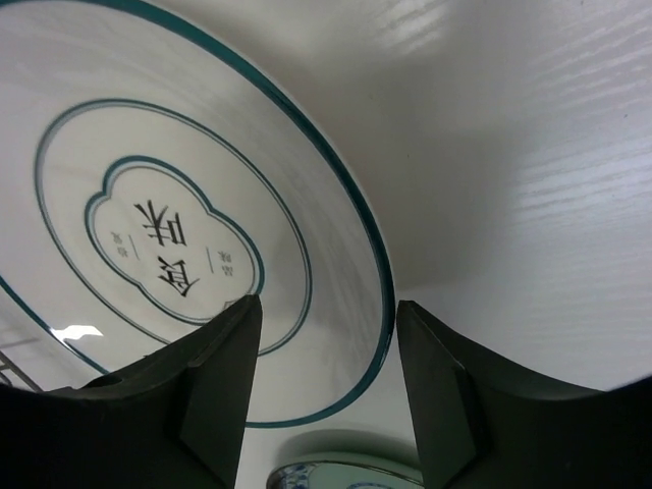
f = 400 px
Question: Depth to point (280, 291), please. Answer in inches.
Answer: About 6.6 in from the camera.

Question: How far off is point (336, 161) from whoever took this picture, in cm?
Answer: About 13.0 cm from the camera.

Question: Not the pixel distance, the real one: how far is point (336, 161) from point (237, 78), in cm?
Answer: 3.9 cm or so.

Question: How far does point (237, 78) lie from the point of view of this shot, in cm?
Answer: I'd estimate 12.3 cm.

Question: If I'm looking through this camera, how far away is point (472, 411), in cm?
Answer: Approximately 6.9 cm.

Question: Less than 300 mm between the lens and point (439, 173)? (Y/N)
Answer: Y

